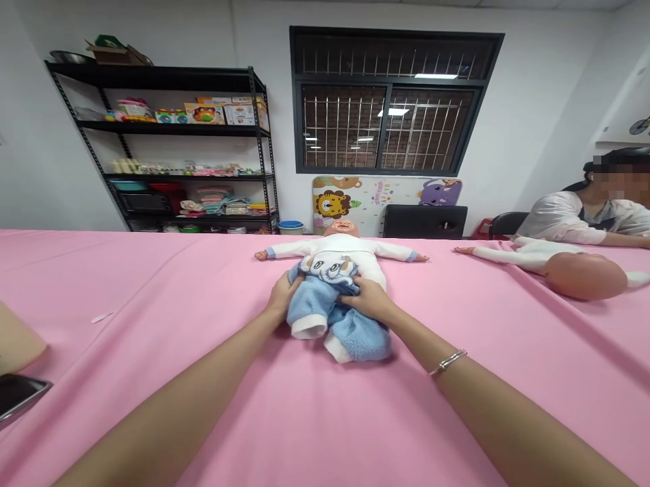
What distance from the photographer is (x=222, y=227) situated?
7.852 feet

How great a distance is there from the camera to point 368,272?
1.534ft

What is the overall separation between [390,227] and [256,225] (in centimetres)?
143.4

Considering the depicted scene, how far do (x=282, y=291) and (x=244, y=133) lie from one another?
214.1cm

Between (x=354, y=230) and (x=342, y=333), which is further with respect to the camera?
(x=354, y=230)

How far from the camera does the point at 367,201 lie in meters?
2.282

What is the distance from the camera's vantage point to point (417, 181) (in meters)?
2.270

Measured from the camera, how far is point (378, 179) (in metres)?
2.181

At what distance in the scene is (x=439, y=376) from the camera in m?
0.231

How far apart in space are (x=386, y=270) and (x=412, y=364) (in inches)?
11.85

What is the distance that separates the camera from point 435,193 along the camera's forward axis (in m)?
2.350

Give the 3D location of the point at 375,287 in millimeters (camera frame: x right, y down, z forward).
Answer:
(80, 91, 335)

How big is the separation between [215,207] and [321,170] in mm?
1210

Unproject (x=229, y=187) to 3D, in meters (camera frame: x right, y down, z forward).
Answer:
(-0.997, -0.784, 2.302)

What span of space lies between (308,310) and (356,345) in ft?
0.281

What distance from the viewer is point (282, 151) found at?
6.805 ft

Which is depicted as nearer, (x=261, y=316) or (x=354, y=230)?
(x=261, y=316)

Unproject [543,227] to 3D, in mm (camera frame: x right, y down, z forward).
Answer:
(992, -100, 950)

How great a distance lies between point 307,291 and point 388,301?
0.392 ft

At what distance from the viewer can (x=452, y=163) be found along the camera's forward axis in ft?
7.399
